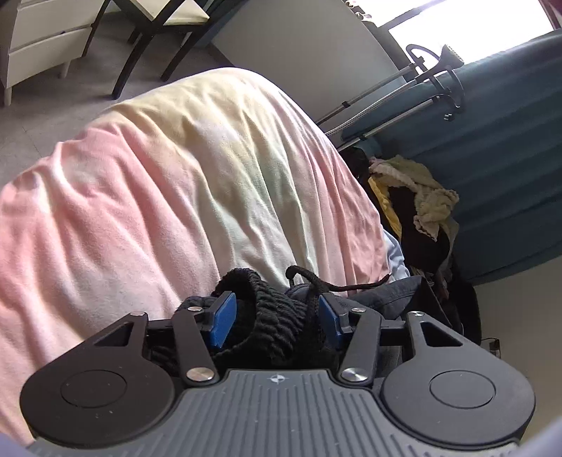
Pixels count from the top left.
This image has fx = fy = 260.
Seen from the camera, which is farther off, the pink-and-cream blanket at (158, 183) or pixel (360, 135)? pixel (360, 135)
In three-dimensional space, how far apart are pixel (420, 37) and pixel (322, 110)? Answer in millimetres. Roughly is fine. approx. 786 millimeters
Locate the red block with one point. This image doesn't seem to have a red block in it.
